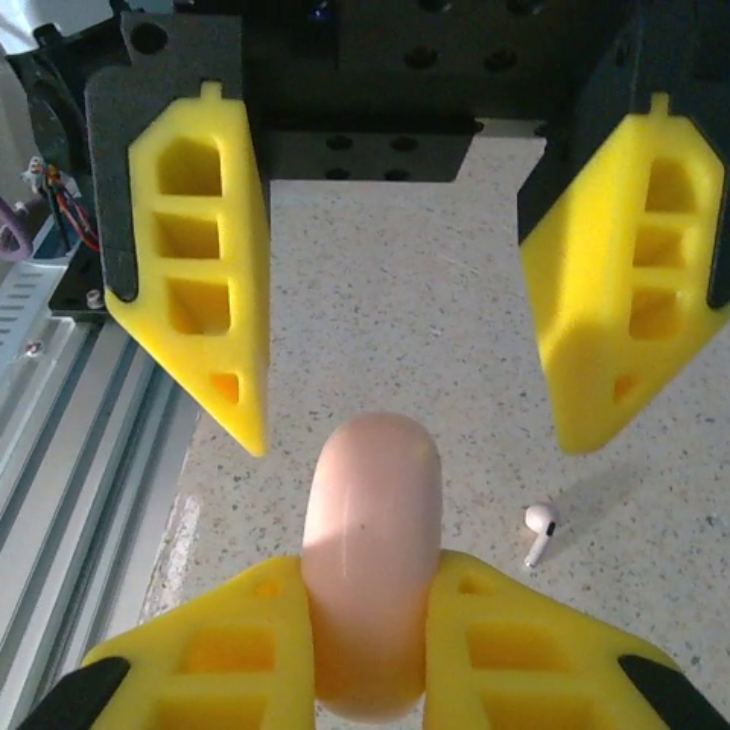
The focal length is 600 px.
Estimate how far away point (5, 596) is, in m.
0.289
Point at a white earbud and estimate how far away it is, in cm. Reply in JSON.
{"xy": [539, 516], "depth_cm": 29.3}
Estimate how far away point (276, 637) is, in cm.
6.9
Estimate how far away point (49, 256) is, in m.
0.450
